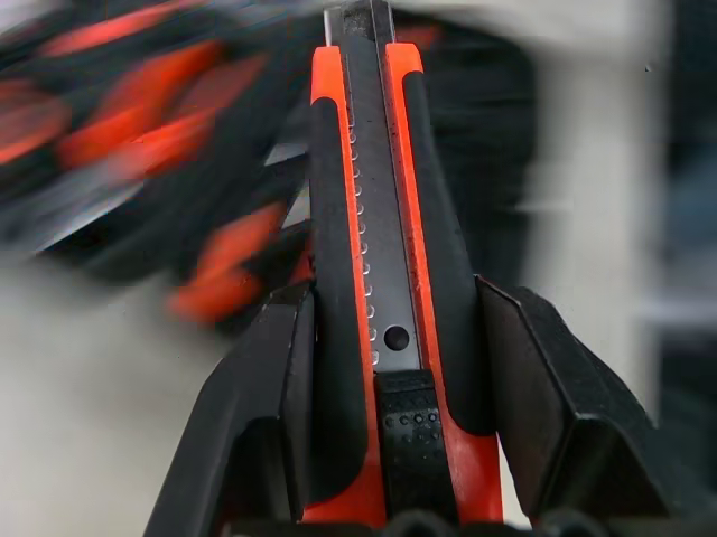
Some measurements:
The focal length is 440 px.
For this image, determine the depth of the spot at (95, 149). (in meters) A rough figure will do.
roughly 0.19 meters
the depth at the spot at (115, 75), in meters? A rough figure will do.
roughly 0.22 meters
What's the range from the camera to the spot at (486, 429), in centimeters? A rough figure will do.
roughly 8 centimeters
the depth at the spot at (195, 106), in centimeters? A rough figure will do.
roughly 21 centimeters
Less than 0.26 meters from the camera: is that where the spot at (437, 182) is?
yes
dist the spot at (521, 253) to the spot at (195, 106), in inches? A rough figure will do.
roughly 7 inches
